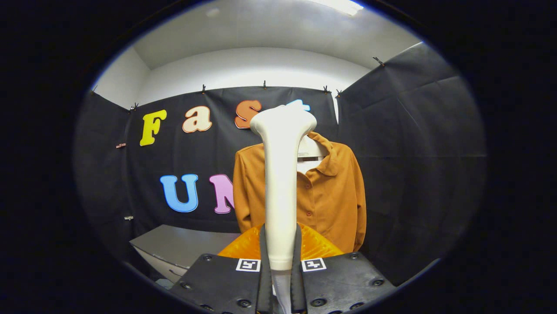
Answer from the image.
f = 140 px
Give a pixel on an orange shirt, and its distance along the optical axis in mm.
<330, 196>, 414 mm
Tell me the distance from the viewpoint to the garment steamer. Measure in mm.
123 mm.
